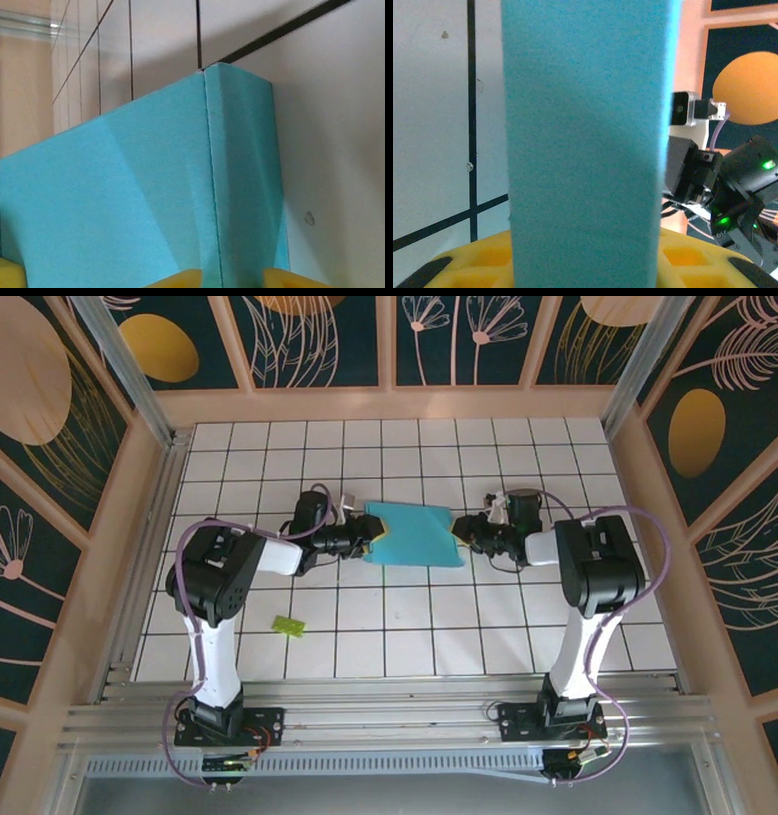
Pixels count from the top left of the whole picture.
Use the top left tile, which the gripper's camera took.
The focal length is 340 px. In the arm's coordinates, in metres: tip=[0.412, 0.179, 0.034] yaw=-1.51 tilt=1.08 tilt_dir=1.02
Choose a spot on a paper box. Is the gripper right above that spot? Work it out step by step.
Paper box: at (106, 227)
Spot straight below the gripper: (233, 286)
Offset right in the image: about -0.060 m
Offset up in the image: about 0.012 m
Image right, in the arm's axes = (cos(yaw), sin(yaw)) = (cos(-1.51), sin(-1.51)) = (0.061, -0.998)
Image up, in the arm's axes = (-sin(yaw), cos(yaw)) = (0.998, 0.061)
Move = offset right * image right + offset up * image up = -0.060 * (0.061, -0.998) + 0.012 * (0.998, 0.061) = (0.008, 0.061) m
New position = tip + move = (0.412, 0.179) + (0.008, 0.061) = (0.420, 0.240) m
Length of the move = sqrt(0.008^2 + 0.061^2) = 0.062 m
Lined up (within 0.02 m)? 0.062 >= 0.02, so no
